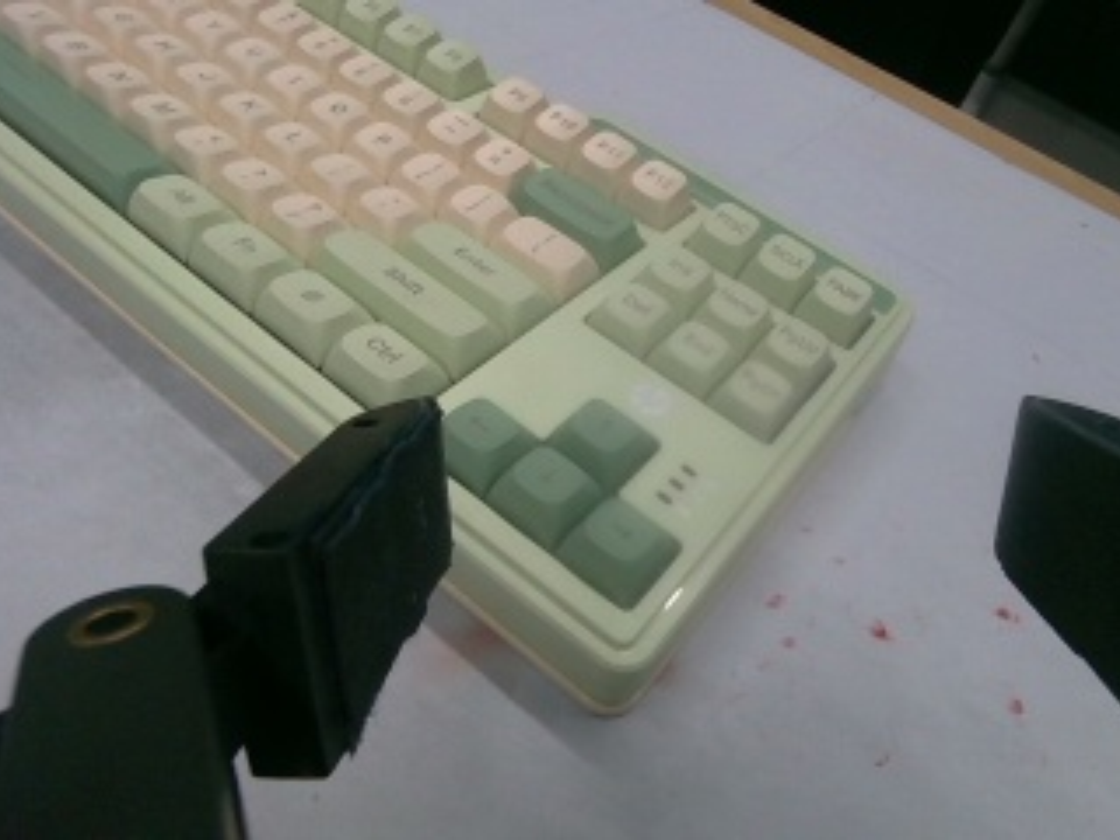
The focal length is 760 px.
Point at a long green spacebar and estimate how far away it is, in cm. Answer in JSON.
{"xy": [12, 85], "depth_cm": 19.7}
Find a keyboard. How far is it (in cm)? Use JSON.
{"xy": [369, 222], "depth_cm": 19.7}
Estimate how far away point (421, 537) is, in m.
0.09
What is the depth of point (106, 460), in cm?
16.6
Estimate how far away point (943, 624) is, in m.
0.20
